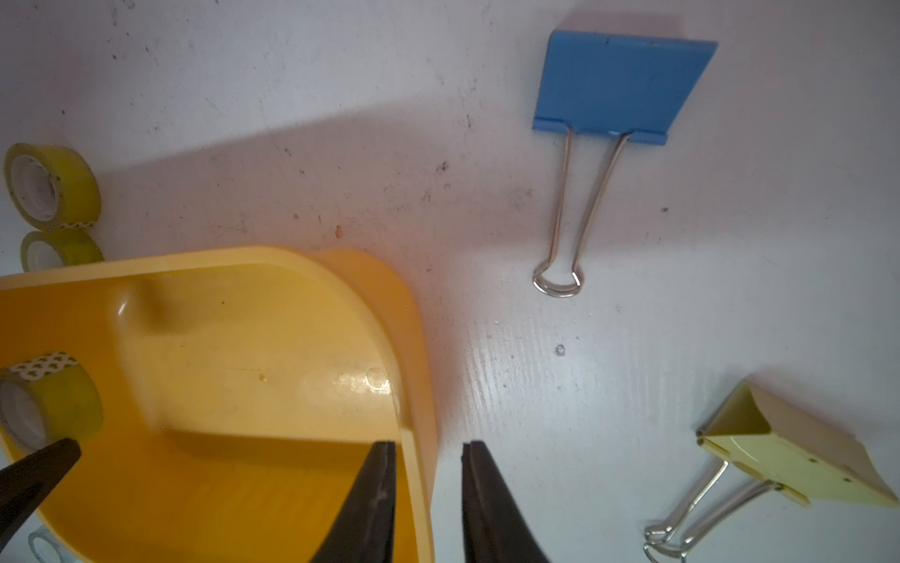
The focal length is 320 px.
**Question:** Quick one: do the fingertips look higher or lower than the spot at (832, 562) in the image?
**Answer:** higher

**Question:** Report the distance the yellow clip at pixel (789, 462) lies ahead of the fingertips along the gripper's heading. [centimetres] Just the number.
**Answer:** 2.3

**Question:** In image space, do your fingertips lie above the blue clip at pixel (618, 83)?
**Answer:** no

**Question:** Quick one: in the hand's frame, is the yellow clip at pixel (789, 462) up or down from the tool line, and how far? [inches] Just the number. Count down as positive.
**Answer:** 1.3

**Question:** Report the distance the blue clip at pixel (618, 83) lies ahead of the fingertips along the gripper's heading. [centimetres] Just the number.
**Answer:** 7.0

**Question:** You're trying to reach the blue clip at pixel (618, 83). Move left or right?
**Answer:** right

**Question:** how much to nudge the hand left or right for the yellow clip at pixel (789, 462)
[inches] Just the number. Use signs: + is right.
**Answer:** 5.7

